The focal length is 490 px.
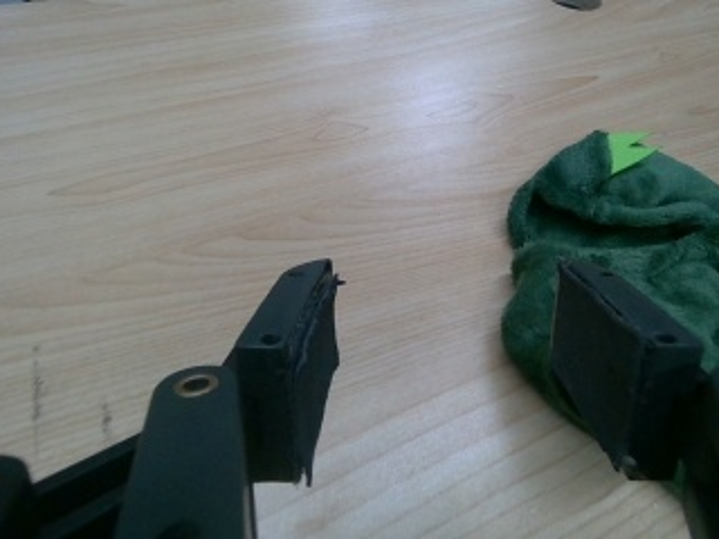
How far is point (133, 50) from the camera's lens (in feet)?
1.00

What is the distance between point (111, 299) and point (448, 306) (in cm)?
13.7

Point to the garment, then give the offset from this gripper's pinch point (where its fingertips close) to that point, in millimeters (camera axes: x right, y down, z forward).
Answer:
(695,241), offset (131, -20, 92)

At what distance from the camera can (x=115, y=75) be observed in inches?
11.38

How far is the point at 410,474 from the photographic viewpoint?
0.541 ft

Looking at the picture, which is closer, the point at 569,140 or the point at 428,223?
the point at 428,223

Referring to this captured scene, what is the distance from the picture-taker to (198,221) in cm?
22.7

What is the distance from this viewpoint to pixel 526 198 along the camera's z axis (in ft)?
0.73

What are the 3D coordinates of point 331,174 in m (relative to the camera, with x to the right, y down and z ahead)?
(-0.014, -0.048, 0.250)

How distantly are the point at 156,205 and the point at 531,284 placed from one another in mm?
171

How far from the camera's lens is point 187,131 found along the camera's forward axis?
263 mm

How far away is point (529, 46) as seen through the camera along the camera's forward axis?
334mm

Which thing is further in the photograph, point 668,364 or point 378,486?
point 378,486

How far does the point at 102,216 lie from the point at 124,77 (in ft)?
0.35

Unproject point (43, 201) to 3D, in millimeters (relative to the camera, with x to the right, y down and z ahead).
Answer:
(-142, -31, 231)

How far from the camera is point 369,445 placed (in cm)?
17.0

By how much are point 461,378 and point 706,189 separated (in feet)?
0.53

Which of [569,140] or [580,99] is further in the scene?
[580,99]
